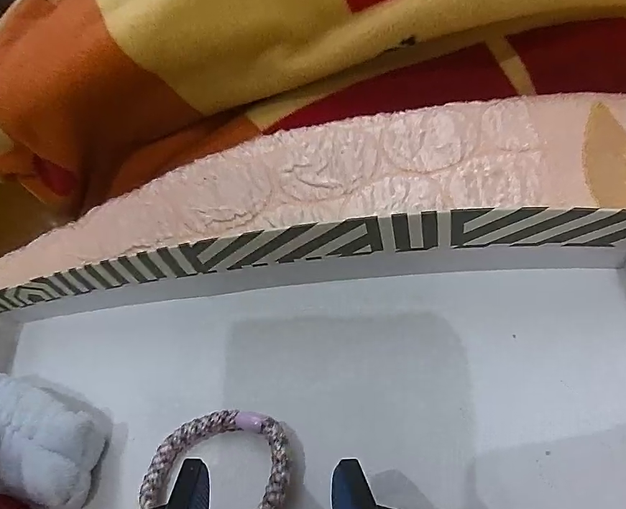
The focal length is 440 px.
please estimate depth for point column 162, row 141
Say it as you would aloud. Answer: Twenty-two centimetres
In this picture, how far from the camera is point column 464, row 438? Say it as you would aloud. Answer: Thirteen centimetres
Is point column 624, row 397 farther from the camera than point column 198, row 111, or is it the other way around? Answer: Point column 198, row 111
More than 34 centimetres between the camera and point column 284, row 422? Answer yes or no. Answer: No
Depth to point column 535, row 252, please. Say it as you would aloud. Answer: Fifteen centimetres
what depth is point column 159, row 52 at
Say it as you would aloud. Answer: Seventeen centimetres
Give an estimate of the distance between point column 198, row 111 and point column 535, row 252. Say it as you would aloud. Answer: Sixteen centimetres
